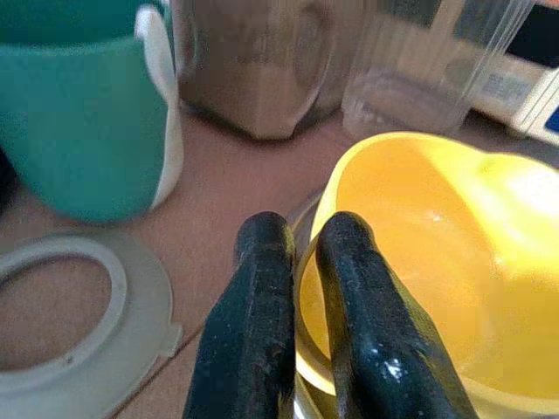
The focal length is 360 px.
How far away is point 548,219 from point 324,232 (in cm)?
11.5

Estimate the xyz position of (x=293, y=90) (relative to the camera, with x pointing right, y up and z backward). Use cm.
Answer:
(0.7, 7.0, -20.5)

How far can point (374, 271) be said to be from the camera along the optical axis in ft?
0.227

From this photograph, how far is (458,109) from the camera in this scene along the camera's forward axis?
23.2 centimetres

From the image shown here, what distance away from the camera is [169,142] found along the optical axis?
16.5cm

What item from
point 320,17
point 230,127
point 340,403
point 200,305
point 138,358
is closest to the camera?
point 340,403

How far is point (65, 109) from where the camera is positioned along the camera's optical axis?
0.420 ft

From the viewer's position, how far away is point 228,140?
9.57 inches

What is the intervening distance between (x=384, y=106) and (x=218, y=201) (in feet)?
0.441

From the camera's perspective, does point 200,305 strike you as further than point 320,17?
No

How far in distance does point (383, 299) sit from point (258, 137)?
0.621 feet

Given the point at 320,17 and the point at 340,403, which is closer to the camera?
the point at 340,403

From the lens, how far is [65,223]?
18.4cm

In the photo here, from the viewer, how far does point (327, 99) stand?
0.242 meters

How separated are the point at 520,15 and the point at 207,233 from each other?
0.213 metres

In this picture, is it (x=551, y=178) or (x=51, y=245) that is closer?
(x=551, y=178)

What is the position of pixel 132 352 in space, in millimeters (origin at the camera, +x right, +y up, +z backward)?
(-59, -56, -139)

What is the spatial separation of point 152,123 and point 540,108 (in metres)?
0.254

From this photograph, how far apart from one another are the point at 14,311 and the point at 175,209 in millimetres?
85

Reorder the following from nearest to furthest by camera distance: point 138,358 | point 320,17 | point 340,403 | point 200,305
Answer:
1. point 340,403
2. point 138,358
3. point 200,305
4. point 320,17

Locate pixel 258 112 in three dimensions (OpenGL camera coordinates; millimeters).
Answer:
(-15, 62, -220)

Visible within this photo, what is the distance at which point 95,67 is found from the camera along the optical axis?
121 mm

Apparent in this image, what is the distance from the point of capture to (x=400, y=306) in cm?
6.2
